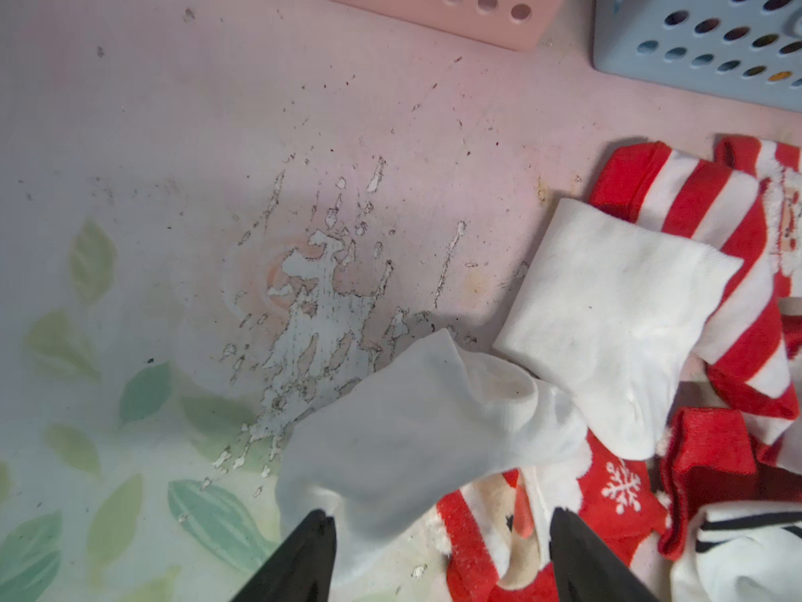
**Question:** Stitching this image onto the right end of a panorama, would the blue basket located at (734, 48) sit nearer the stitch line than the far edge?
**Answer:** no

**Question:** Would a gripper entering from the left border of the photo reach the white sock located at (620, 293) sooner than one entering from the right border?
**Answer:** no

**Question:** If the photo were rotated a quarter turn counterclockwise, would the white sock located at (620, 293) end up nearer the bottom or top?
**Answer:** top

